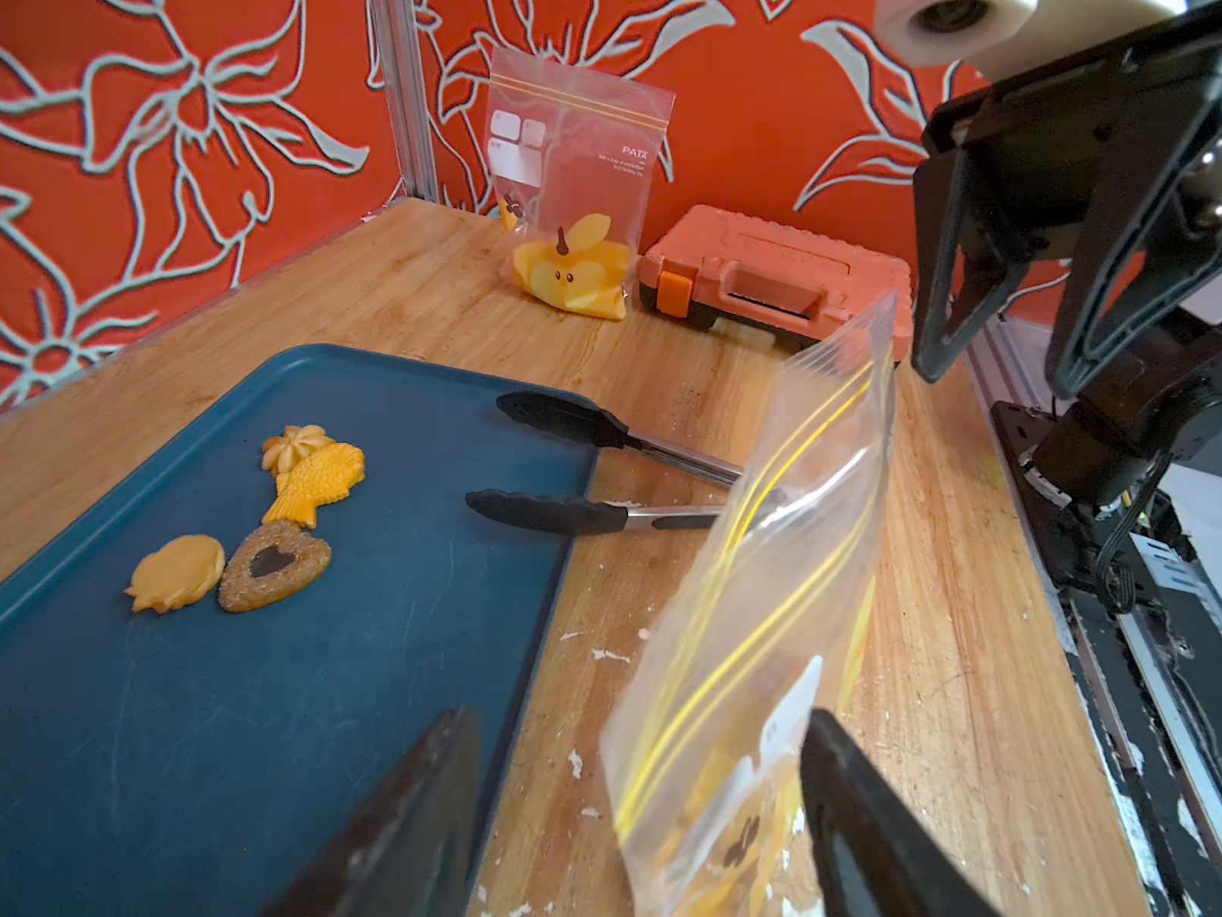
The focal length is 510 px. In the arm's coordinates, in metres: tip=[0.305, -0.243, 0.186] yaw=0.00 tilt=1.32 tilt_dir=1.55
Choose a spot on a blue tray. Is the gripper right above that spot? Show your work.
Blue tray: at (137, 754)
Where the gripper would land: (609, 910)
Offset right in the picture ≈ -0.206 m
Offset up in the picture ≈ 0.045 m
Picture right, in the arm's axes = (cos(yaw), sin(yaw)) = (cos(0.00), sin(0.00)) = (1.000, 0.000)
Picture up, in the arm's axes = (-sin(yaw), cos(yaw)) = (0.000, 1.000)
Move = offset right · picture right + offset up · picture up = -0.206 · (1.000, 0.000) + 0.045 · (0.000, 1.000) = (-0.206, 0.045) m
Goal = tip + move = (0.305, -0.243) + (-0.206, 0.045) = (0.099, -0.198) m
Length of the move = √((-0.206)² + 0.045²) = 0.211 m
Lined up (within 0.02 m)? 0.211 ≥ 0.02, so no
